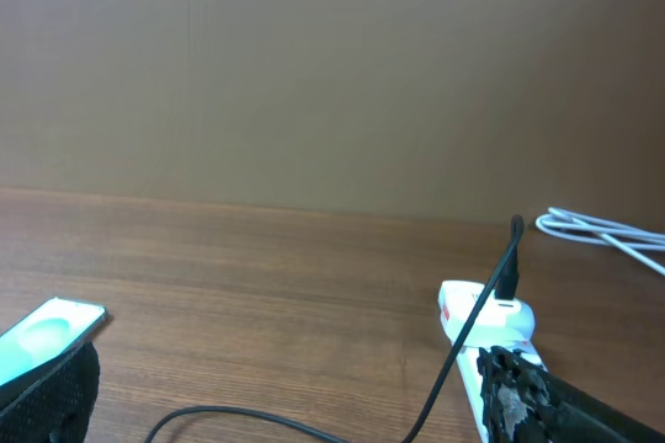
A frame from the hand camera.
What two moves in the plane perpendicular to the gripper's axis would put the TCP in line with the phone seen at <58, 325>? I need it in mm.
left 215 millimeters and down 167 millimeters

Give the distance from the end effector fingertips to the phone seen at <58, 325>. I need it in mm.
roughly 347 millimeters

